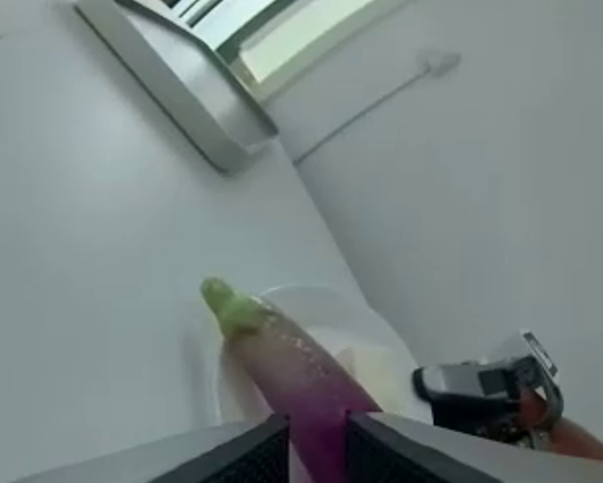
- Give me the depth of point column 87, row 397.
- Approximately 3.5 in.
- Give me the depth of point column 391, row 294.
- Approximately 26.0 in.
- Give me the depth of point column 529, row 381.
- Approximately 7.9 in.
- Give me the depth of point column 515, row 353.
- Approximately 9.2 in.
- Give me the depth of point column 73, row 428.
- Approximately 3.0 in.
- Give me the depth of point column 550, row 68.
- Approximately 23.4 in.
